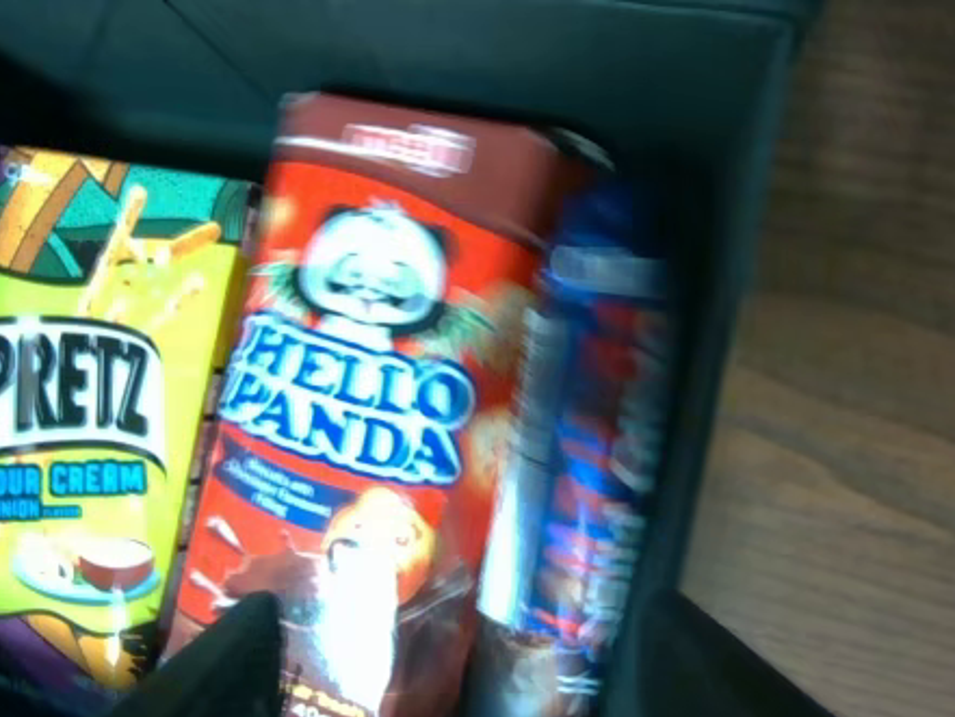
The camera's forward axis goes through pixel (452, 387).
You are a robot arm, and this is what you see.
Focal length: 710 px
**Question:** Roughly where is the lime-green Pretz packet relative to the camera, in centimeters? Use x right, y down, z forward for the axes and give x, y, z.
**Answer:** (-9.0, -3.1, 18.3)

